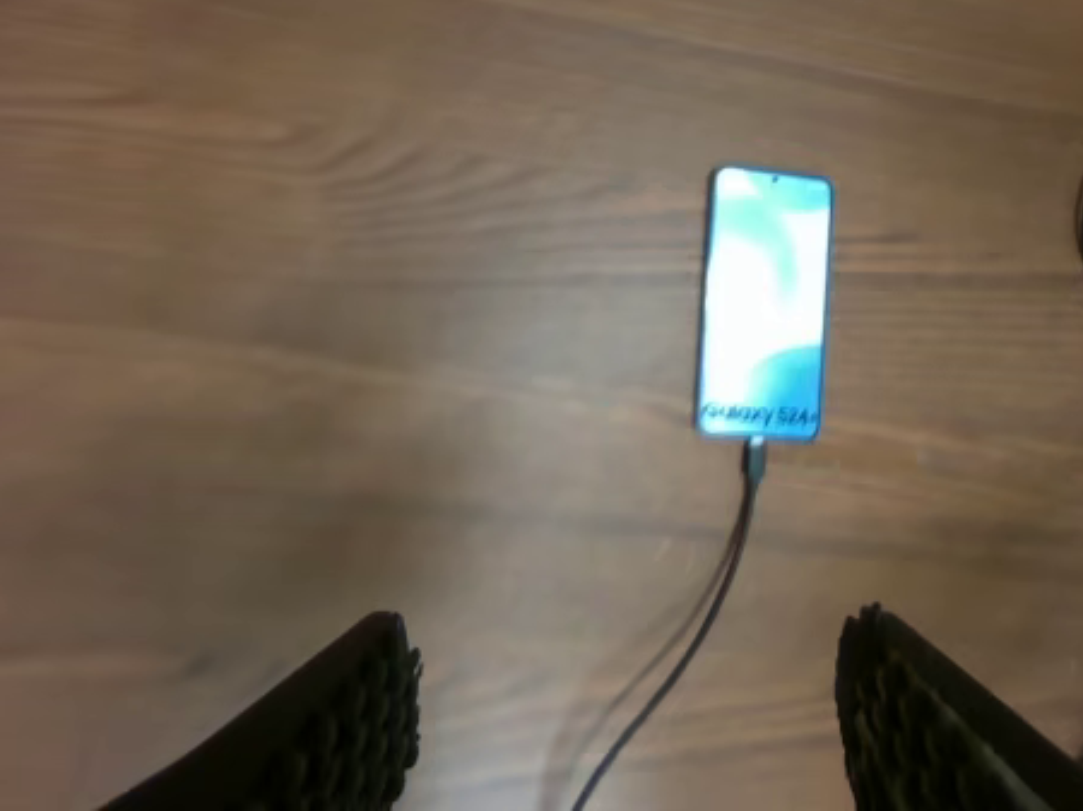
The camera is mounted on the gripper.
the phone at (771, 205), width Around 75 mm across.
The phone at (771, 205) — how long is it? 155 mm end to end.
